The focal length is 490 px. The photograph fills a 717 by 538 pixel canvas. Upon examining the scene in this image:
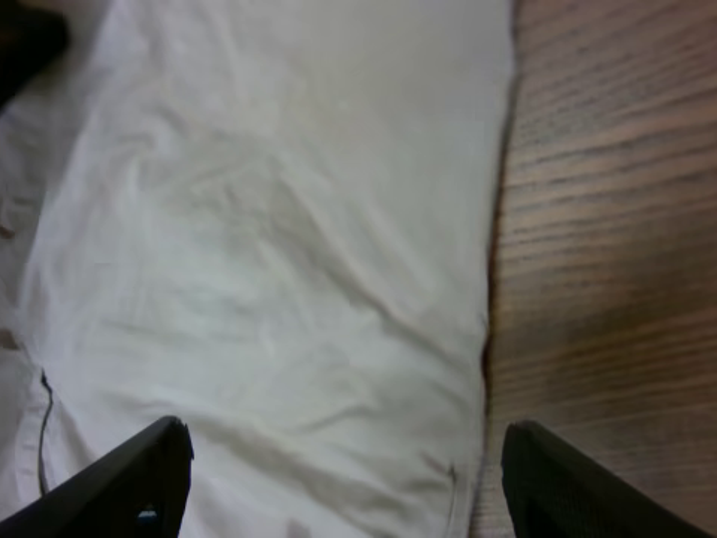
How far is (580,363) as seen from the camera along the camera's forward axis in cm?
19.9

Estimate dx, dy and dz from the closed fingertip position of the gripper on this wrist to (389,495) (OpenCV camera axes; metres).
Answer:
(0.017, 0.075, 0.139)

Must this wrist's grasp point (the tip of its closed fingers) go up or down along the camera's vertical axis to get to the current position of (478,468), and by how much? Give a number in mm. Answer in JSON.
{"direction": "down", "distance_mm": 55}

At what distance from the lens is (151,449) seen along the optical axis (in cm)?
7.7

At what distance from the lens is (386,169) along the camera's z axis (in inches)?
8.84

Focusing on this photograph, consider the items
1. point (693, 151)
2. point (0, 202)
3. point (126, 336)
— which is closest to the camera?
point (693, 151)

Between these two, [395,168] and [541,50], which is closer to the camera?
[541,50]

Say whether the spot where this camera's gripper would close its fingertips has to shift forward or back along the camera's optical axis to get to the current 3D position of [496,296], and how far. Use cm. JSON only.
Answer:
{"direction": "forward", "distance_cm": 11.5}

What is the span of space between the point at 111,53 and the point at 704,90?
11.56 inches

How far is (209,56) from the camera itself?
25.7cm

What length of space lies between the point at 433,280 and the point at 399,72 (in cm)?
9.5

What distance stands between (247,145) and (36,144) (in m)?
0.158

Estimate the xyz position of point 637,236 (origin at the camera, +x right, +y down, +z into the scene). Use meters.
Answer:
(0.107, -0.012, 0.189)

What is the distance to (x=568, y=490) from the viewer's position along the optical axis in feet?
0.228

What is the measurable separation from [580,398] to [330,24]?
0.201 meters

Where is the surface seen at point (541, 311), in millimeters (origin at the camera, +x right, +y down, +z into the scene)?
(76, 18, 203)

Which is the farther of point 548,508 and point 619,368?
point 619,368

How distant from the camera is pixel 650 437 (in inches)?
7.54

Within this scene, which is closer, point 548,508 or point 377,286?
point 548,508

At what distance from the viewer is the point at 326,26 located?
0.757 feet

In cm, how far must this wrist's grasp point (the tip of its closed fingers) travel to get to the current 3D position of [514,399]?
13.6

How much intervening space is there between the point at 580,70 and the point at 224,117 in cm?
17.1

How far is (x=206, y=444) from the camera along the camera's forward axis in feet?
0.901

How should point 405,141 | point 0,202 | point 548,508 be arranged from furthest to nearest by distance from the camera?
1. point 0,202
2. point 405,141
3. point 548,508

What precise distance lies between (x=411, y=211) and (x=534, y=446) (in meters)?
0.151

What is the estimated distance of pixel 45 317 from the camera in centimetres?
31.8

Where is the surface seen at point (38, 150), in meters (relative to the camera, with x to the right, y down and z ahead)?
(-0.207, -0.077, 0.304)
